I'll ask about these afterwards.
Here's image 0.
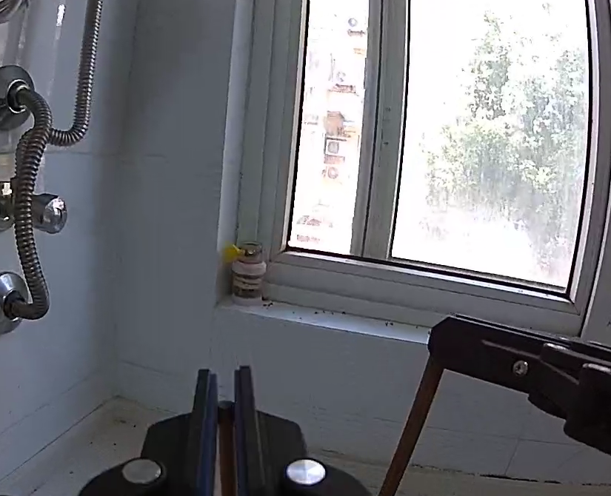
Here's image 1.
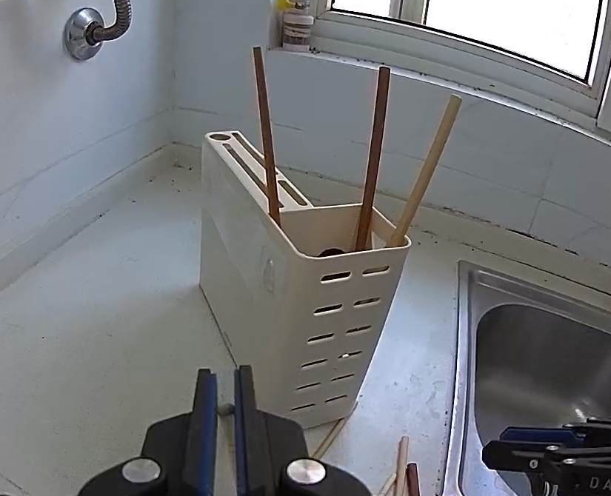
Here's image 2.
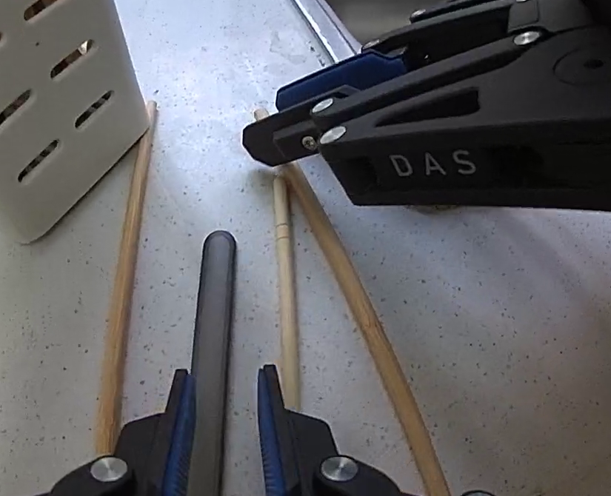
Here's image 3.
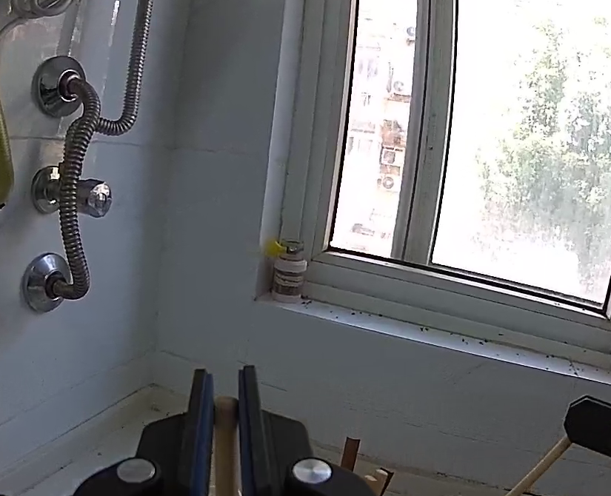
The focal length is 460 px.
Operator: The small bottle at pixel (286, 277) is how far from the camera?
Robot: 60.4 cm
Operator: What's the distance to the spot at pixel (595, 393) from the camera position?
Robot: 47.0 cm
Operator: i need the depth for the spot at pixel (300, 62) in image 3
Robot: 59.6 cm
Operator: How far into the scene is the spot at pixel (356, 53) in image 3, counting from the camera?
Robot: 61.6 cm
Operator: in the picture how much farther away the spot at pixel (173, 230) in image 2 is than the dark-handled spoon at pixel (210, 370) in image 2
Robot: 2.9 cm
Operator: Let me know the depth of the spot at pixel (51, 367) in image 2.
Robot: 13.3 cm
